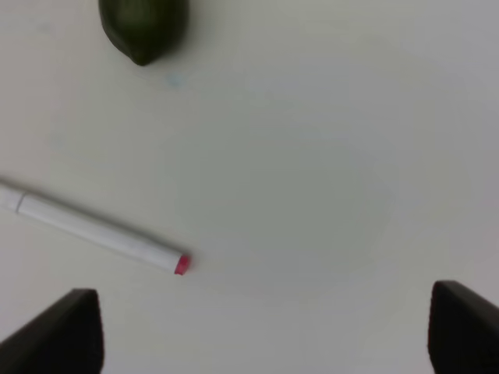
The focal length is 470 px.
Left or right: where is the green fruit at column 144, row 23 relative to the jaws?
left
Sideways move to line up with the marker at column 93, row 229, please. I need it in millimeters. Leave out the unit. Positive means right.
-102
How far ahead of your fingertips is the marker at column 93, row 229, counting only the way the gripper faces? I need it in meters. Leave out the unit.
0.17
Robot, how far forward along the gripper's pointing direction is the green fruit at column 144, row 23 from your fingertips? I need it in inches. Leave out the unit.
7
